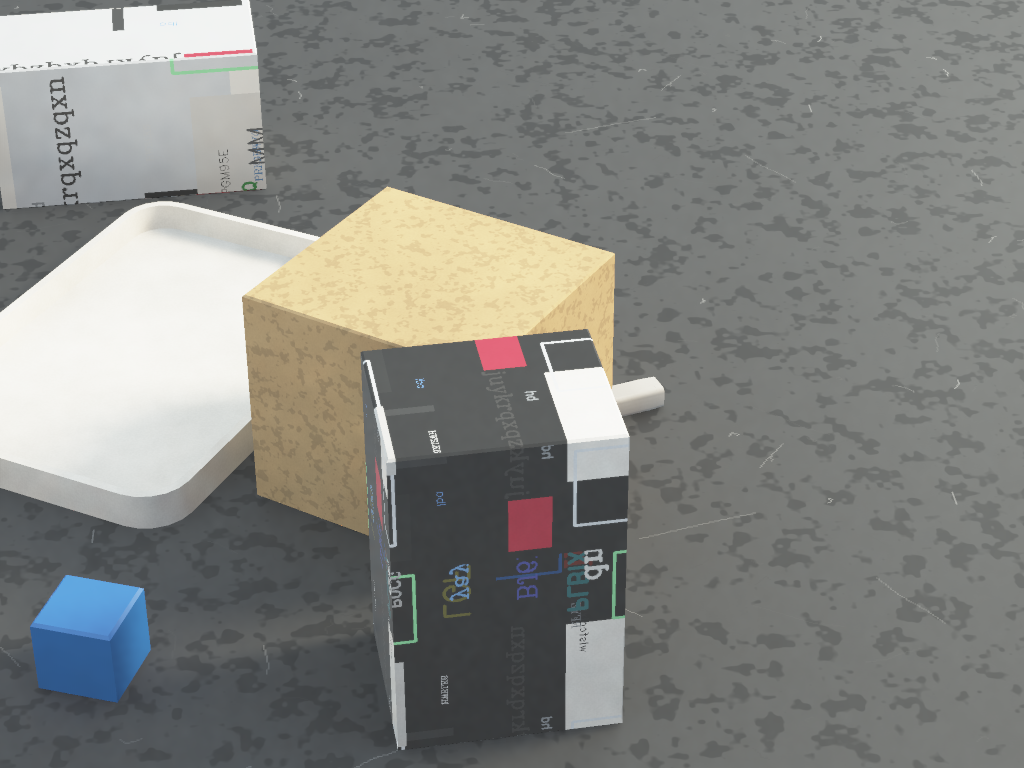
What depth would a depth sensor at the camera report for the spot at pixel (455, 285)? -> Roughly 89.8 centimetres.
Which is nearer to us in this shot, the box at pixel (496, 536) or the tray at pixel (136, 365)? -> The box.
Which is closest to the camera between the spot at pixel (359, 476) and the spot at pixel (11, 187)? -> The spot at pixel (359, 476).
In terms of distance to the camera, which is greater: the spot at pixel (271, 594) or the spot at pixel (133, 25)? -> The spot at pixel (133, 25).
